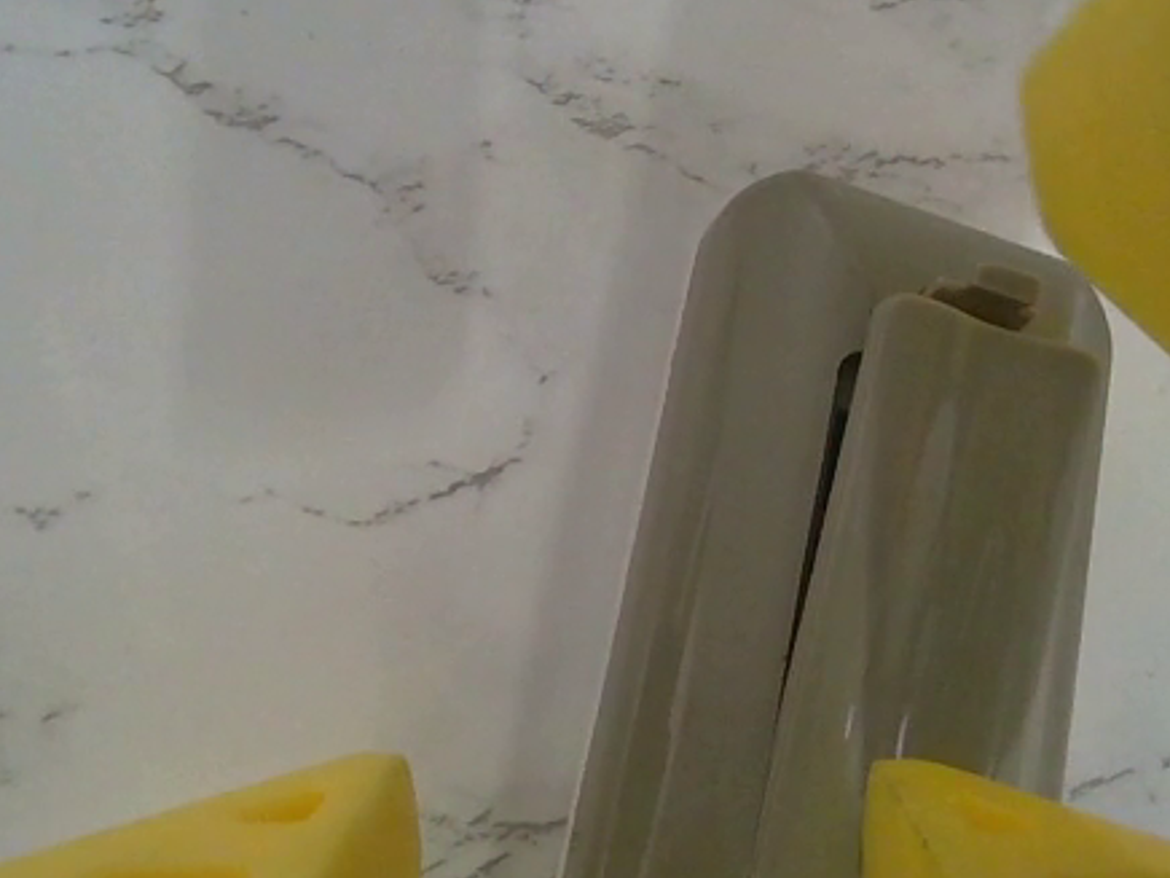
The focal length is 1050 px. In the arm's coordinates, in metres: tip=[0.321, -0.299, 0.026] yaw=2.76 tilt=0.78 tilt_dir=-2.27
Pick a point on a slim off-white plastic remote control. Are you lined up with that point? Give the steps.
Slim off-white plastic remote control: at (701, 519)
Where the gripper would land if it went straight down: (640, 814)
Offset right in the picture ≈ 0.005 m
Offset up in the picture ≈ 0.027 m
Picture right, in the arm's axes = (cos(yaw), sin(yaw)) = (cos(2.76), sin(2.76)) = (-0.928, 0.372)
Picture up, in the arm's axes = (-sin(yaw), cos(yaw)) = (-0.372, -0.928)
Move = offset right * picture right + offset up * picture up = 0.005 * (-0.928, 0.372) + 0.027 * (-0.372, -0.928) = (-0.015, -0.023) m
New position = tip + move = (0.321, -0.299) + (-0.015, -0.023) = (0.306, -0.322) m
Length of the move = sqrt((-0.015)^2 + (-0.023)^2) = 0.027 m
Lined up (within 0.02 m)? 0.027 >= 0.02, so no
